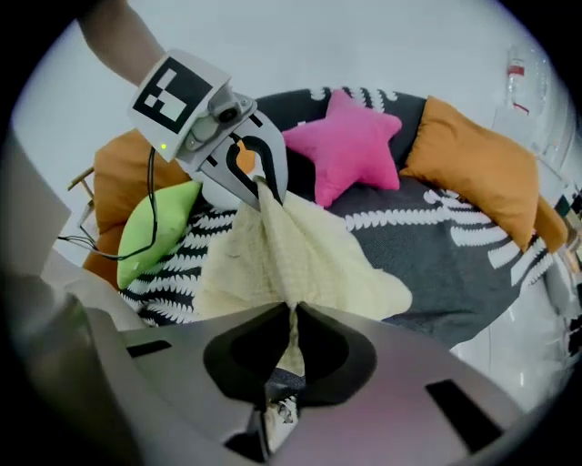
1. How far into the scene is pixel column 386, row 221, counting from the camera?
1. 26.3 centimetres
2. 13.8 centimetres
1.
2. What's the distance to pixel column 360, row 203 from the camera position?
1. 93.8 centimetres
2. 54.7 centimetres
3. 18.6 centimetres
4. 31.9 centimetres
4.
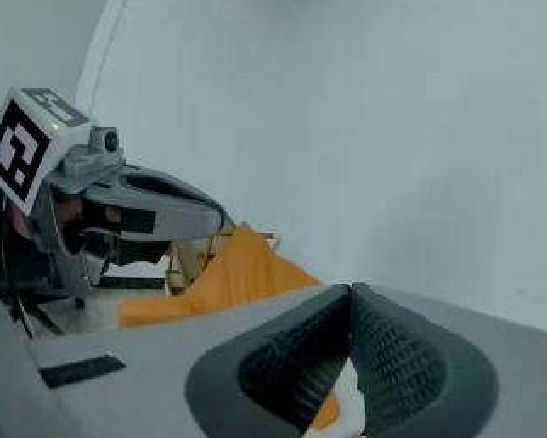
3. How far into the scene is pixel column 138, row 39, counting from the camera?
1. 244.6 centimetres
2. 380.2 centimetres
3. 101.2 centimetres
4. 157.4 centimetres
3.
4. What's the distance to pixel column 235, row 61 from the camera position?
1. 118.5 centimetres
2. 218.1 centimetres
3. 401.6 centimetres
1.
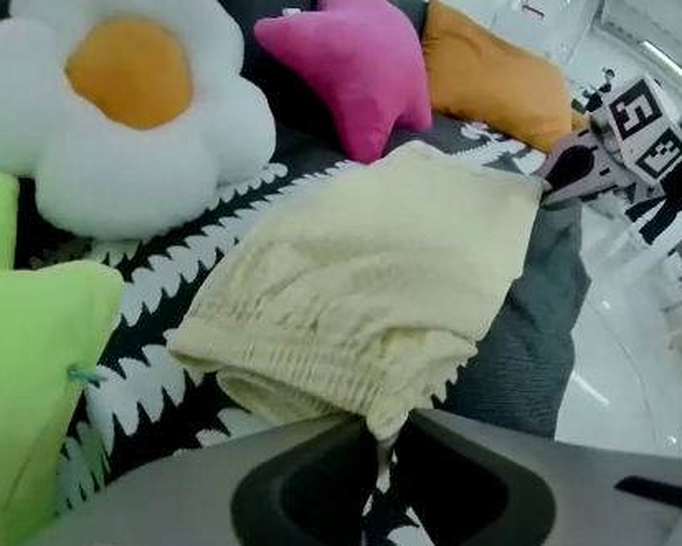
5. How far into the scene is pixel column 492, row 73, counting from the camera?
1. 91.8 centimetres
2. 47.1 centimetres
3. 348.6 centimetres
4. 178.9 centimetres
2.
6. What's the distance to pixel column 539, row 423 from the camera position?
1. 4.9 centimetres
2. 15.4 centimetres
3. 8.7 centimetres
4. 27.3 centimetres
2.
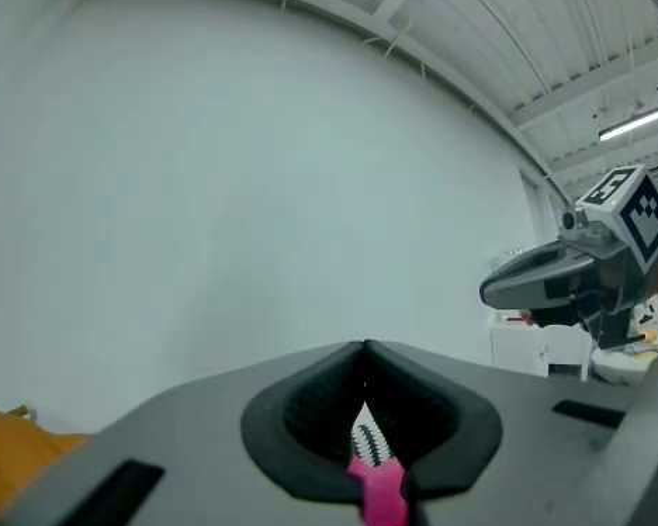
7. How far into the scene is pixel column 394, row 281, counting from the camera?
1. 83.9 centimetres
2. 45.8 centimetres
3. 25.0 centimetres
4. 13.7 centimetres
1.
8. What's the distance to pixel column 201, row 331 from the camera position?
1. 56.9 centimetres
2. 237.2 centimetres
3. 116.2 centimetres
1.
